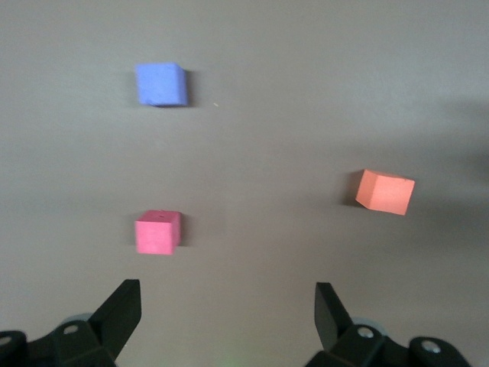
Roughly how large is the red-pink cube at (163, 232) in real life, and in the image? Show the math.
Real size ≈ 8.0 cm
Edge pixels: (135, 231), (180, 233)
Apparent size = sqrt((180 - 135)^2 + (233 - 231)^2) = 45 px
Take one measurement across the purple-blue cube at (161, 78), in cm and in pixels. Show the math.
Real size ≈ 6.3 cm
Edge pixels: (161, 63), (162, 106)
Apparent size = sqrt((162 - 161)^2 + (106 - 63)^2) = 43 px
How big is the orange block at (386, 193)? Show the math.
Real size ≈ 8.6 cm
Edge pixels: (357, 187), (409, 199)
Apparent size = sqrt((409 - 357)^2 + (199 - 187)^2) = 53 px
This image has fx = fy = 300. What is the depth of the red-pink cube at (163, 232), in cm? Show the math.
Depth = focal length * real size / apparent size = 300 * 8.0 / 45 = 53.3 cm
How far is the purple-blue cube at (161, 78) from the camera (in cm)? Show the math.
Depth = focal length * real size / apparent size = 300 * 6.3 / 43 = 44.0 cm
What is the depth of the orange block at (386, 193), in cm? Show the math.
Depth = focal length * real size / apparent size = 300 * 8.6 / 53 = 48.7 cm
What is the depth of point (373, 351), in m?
0.10
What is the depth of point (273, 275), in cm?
58.3
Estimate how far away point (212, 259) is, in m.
0.58
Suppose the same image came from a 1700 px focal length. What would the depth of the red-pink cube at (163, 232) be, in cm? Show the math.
Depth = focal length * real size / apparent size = 1700 * 8.0 / 45 = 302.2 cm
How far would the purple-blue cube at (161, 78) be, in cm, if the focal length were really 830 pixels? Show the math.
Depth = focal length * real size / apparent size = 830 * 6.3 / 43 = 121.6 cm
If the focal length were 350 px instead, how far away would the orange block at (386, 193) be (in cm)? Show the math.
Depth = focal length * real size / apparent size = 350 * 8.6 / 53 = 56.8 cm
